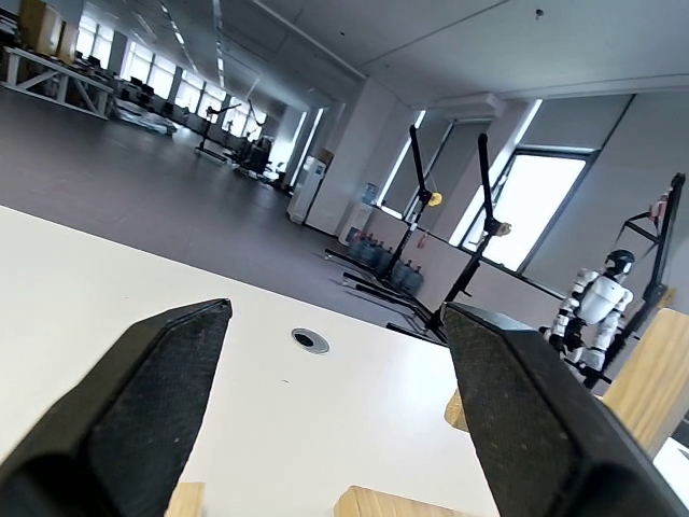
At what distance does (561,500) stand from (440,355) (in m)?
0.613

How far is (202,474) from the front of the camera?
0.216m

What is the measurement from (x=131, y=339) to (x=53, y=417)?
2.1 centimetres

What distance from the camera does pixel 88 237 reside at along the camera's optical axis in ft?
1.338

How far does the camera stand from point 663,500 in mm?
49

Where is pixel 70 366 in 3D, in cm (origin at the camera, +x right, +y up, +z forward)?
(-20.0, -6.2, 23.9)

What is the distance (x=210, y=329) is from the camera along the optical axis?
85mm

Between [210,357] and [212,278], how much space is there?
413 mm

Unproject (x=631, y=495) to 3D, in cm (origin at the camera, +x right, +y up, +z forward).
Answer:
(4.4, -3.2, 4.9)

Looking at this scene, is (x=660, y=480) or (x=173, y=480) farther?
(x=173, y=480)

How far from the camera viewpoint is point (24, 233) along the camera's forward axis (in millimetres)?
352

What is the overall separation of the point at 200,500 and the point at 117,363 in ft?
0.578

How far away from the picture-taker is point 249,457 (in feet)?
0.802

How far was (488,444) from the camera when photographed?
0.072 metres

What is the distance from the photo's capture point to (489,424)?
0.072m

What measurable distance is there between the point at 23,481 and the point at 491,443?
7.8cm

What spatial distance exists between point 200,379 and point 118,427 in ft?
0.094

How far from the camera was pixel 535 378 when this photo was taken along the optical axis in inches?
2.44

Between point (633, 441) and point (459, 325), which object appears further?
point (459, 325)

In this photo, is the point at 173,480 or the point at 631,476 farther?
the point at 173,480

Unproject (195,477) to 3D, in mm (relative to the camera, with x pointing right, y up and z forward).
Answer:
(-96, -126, 212)
